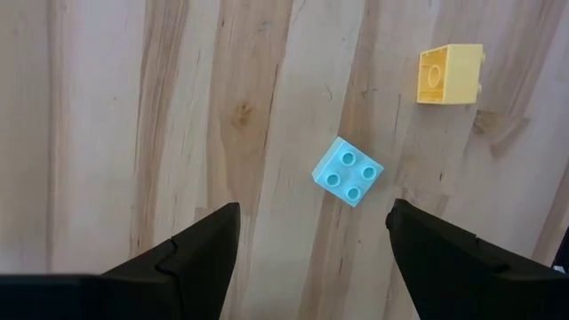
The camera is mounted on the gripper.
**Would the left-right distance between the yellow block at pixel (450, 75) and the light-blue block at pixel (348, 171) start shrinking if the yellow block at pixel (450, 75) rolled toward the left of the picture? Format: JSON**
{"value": "yes"}

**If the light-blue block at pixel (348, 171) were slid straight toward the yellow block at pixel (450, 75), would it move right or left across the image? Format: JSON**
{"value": "right"}

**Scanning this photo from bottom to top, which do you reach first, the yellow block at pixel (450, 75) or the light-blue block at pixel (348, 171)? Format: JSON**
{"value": "the light-blue block"}

